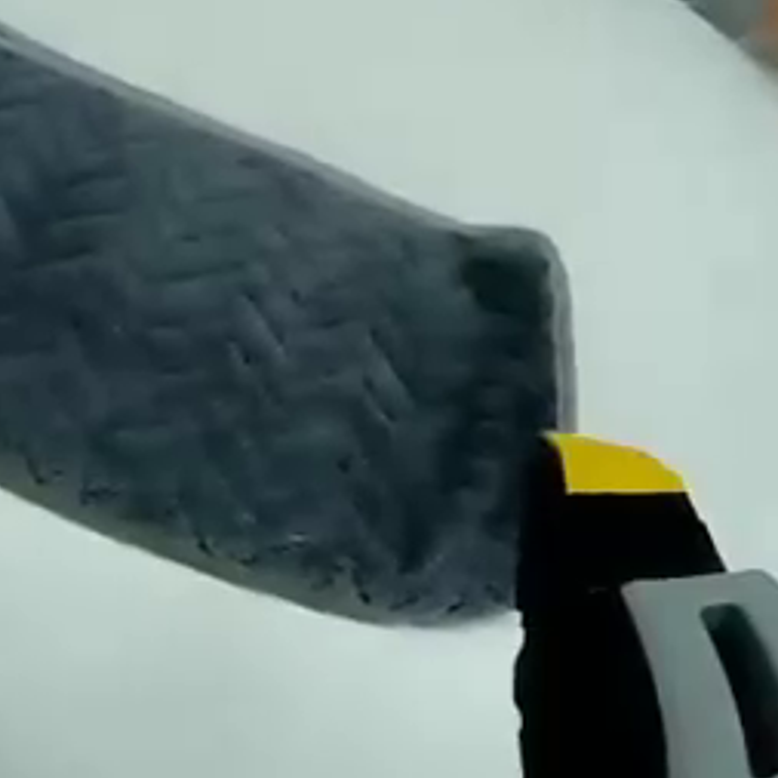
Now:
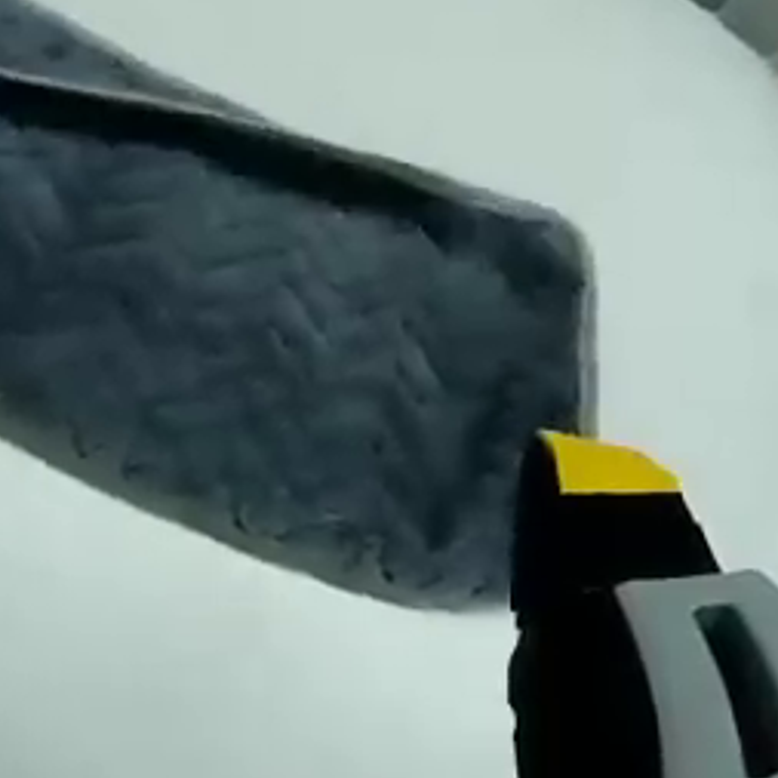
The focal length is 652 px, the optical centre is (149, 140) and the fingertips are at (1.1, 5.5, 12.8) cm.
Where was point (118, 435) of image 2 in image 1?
[74, 460]
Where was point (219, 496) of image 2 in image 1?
[182, 521]
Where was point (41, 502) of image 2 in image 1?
[1, 529]
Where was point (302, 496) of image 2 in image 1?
[268, 519]
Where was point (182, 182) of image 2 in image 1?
[137, 193]
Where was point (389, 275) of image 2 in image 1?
[354, 277]
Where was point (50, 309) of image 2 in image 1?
[1, 330]
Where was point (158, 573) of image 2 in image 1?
[127, 599]
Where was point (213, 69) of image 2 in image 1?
[167, 74]
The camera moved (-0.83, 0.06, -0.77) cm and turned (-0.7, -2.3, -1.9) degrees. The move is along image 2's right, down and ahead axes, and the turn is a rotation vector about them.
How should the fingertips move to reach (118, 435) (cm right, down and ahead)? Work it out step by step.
Same point in image 1: (74, 460)
Lens distortion: too large to triangulate
Depth ≈ 17.8 cm
Right of the camera ≈ -0.9 cm
Down from the camera ≈ 8.7 cm
From the fingertips = (right, down, depth) − fingertips = (-0.9, 8.7, 17.8) − (1.1, 5.5, 12.8) = (-2.0, 3.2, 5.0) cm
Between the fingers? no
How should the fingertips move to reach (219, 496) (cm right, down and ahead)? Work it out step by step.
Same point in image 1: (182, 521)
Lens distortion: too large to triangulate
Depth ≈ 16.9 cm
Right of the camera ≈ 2.0 cm
Down from the camera ≈ 10.4 cm
From the fingertips = (right, down, depth) − fingertips = (2.0, 10.4, 16.9) − (1.1, 5.5, 12.8) = (0.9, 4.9, 4.1) cm
Between the fingers? no
